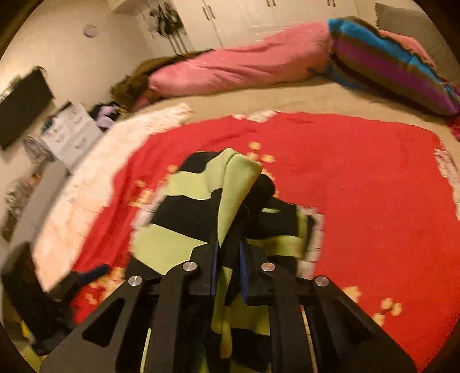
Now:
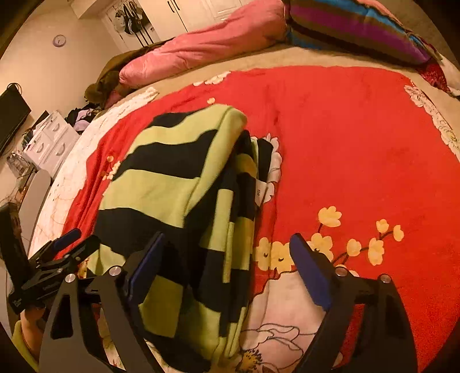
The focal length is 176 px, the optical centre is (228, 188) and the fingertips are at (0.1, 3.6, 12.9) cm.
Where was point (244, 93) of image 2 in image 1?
[289, 142]
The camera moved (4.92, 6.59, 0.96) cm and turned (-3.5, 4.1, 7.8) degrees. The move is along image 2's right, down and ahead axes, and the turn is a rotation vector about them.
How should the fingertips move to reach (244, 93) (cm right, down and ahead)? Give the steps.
In image 1: (289, 142)
Lens distortion: too large to triangulate
Depth ≈ 29.2 cm
Right of the camera ≈ 2.9 cm
Down from the camera ≈ -17.7 cm
Offset = (right, down, depth) - fingertips = (2.9, -17.7, 29.2) - (0.1, 3.6, 12.9) = (2.8, -21.3, 16.3) cm
Between the fingers? no
